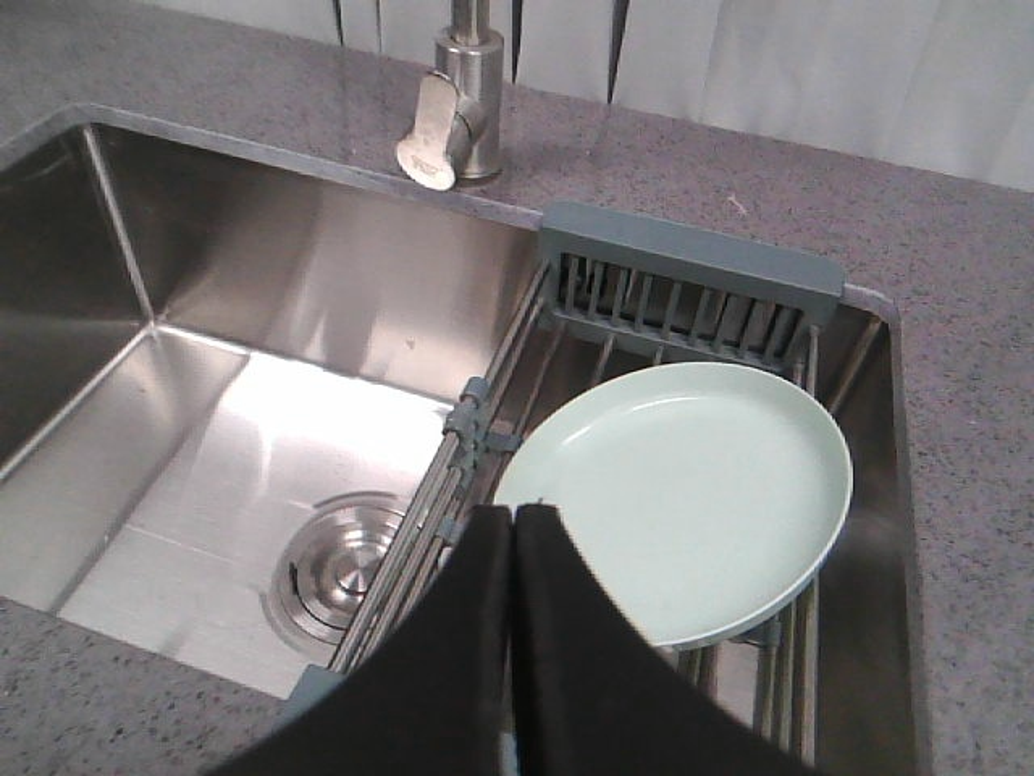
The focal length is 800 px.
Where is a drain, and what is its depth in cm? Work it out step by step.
Pixel: (332, 558)
Edges: (297, 626), (364, 493)
Size in the image = sqrt((364 - 297)^2 + (626 - 493)^2) = 149 px
True size: about 10.8 cm
Depth = focal length * true size / size in the image = 800 * 10.8 / 149 = 58.0 cm
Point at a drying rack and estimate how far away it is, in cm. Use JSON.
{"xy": [643, 290], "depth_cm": 53.1}
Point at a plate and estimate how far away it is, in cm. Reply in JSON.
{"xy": [698, 477], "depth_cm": 42.0}
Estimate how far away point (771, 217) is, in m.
0.547
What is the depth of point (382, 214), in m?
0.576
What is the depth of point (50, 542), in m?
0.566
